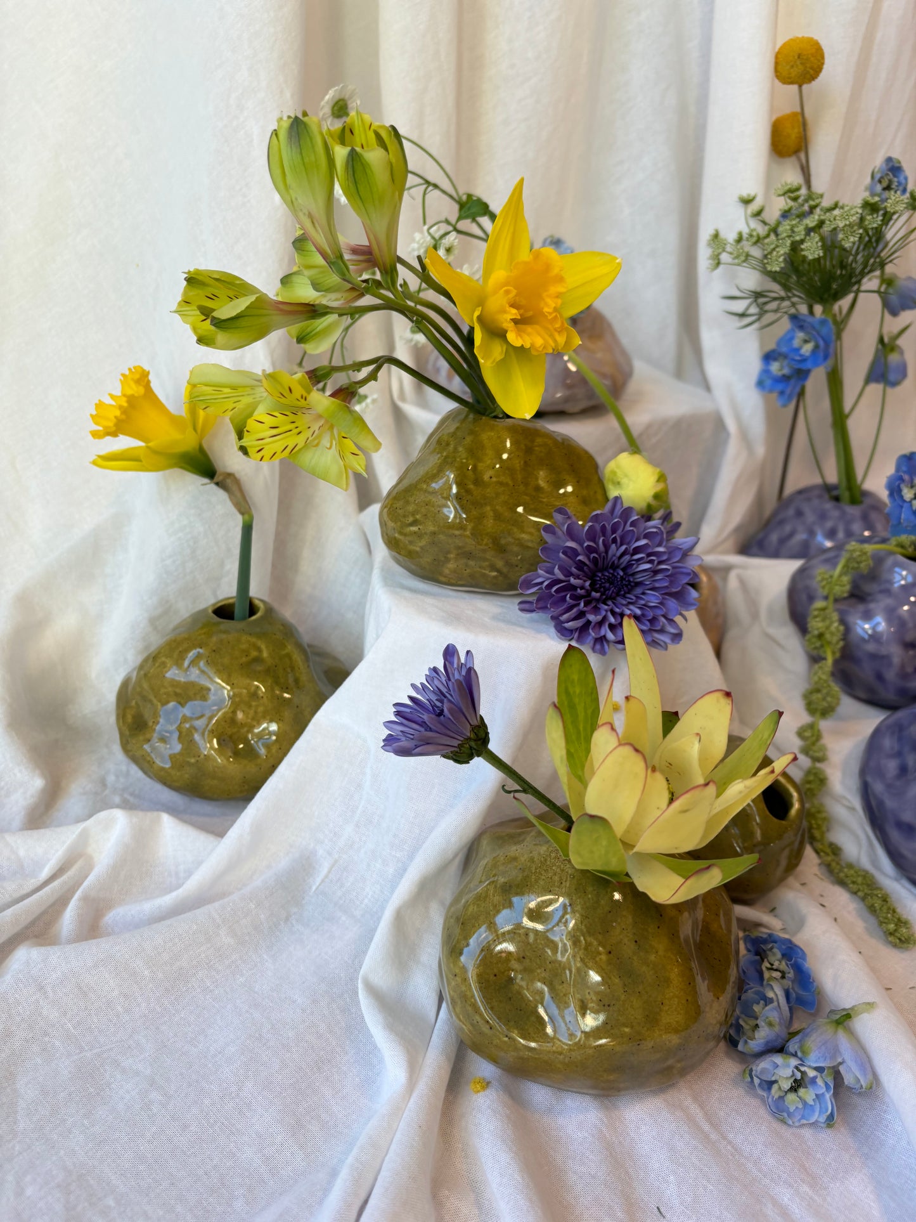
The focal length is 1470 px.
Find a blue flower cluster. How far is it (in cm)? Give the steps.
Position in the image: (785, 1047)
Edge pixels: (751, 935), (830, 1121)
Apparent size = sqrt((830 - 751)**2 + (1121 - 935)**2) = 202 px
Actual size ~ 6.9 cm
Depth = focal length * actual size / apparent size = 1470 * 6.9 / 202 = 50.2 cm
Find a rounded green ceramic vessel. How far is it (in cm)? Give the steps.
Position in the image: (582, 971)
Edge pixels: (447, 914), (726, 1027)
Apparent size = sqrt((726 - 447)**2 + (1027 - 914)**2) = 301 px
Actual size ~ 9.8 cm
Depth = focal length * actual size / apparent size = 1470 * 9.8 / 301 = 47.9 cm
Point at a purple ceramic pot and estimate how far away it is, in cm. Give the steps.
Position in the image: (816, 523)
Edge pixels: (744, 545), (884, 506)
Apparent size = sqrt((884 - 744)**2 + (545 - 506)**2) = 145 px
Actual size ~ 7.4 cm
Depth = focal length * actual size / apparent size = 1470 * 7.4 / 145 = 75.0 cm
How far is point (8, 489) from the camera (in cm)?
65.8
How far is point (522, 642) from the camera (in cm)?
53.4
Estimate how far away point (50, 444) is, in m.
0.66
